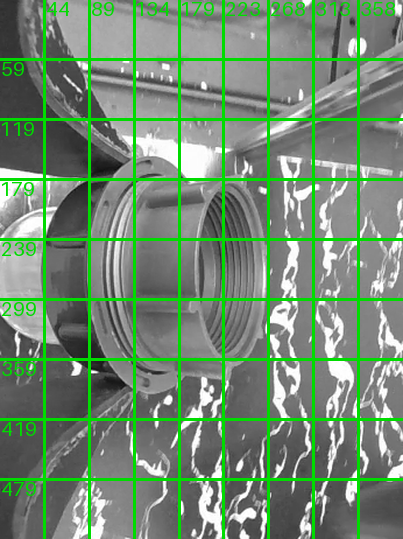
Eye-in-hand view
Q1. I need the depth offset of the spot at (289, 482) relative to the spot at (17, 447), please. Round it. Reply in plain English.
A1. The front-to-back separation from the spot at (17, 447) back to the spot at (289, 482) is 13 inches.

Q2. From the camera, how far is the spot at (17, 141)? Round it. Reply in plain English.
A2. The range from the camera to the spot at (17, 141) is 4 inches.

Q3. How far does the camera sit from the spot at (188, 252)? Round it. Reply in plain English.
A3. Measured from the camera, the spot at (188, 252) is 4 inches away.

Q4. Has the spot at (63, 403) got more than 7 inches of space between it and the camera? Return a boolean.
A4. false

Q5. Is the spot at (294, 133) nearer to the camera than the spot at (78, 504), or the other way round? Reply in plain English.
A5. Of the spot at (78, 504) and the spot at (294, 133), the camera is closer to the spot at (294, 133).

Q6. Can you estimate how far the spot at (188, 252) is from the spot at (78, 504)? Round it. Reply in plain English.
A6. The Euclidean distance from the spot at (78, 504) to the spot at (188, 252) measures 12 inches.

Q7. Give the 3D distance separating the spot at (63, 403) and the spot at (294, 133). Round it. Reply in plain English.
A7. From the spot at (63, 403) to the spot at (294, 133) it is 3 inches.

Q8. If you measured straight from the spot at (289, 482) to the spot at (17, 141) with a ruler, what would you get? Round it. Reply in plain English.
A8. The straight-line distance between the spot at (289, 482) and the spot at (17, 141) is 15 inches.

